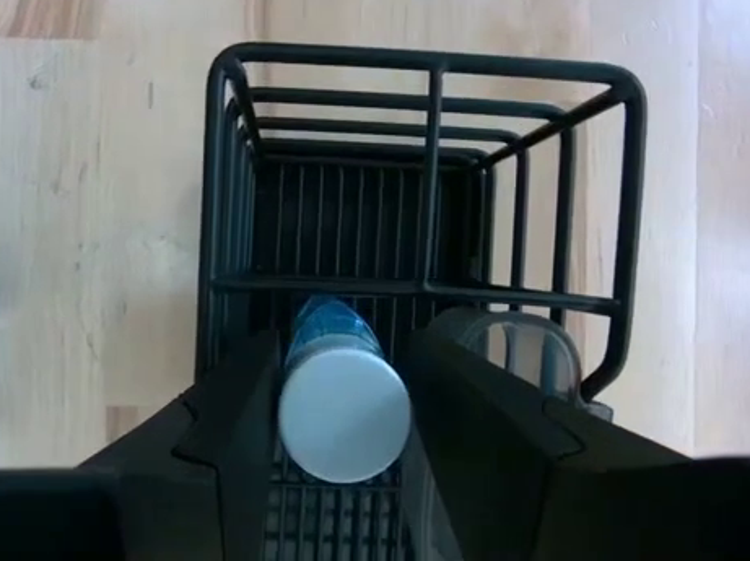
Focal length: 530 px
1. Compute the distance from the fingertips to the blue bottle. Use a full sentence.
From the fingertips, the distance to the blue bottle comes to 0.023 metres.
